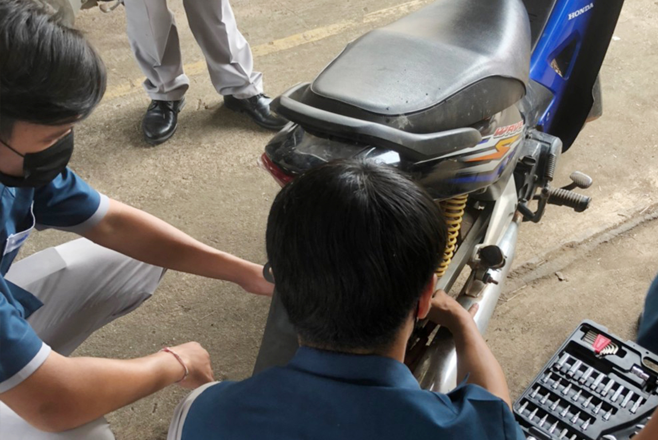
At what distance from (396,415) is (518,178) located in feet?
3.31

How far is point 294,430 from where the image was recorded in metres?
0.86

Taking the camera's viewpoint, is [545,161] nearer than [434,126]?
No

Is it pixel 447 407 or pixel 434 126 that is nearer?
pixel 447 407

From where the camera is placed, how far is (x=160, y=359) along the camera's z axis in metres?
1.29

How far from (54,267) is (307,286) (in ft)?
2.73

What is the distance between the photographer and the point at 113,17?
3.39 metres

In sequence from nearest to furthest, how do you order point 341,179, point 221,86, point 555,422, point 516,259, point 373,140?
point 341,179, point 373,140, point 555,422, point 516,259, point 221,86

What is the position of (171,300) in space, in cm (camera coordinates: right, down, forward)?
(-48, 25, 207)

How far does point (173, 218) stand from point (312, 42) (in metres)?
1.27

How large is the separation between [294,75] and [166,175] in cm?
80

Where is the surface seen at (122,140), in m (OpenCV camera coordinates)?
(-0.82, -0.31, 2.67)

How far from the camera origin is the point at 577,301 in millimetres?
2043

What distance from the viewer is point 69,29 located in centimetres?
108

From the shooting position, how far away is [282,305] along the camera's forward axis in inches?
46.9

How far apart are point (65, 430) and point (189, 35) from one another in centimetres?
241

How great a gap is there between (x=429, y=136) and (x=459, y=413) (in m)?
0.48

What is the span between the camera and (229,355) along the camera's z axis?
1.91 meters

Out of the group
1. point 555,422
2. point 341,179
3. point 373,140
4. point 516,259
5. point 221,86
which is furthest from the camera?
point 221,86

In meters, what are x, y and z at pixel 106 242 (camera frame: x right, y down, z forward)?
(-0.51, 0.05, 1.55)

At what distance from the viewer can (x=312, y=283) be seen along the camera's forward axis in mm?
913

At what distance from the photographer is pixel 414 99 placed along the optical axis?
47.5 inches

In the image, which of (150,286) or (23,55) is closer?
(23,55)
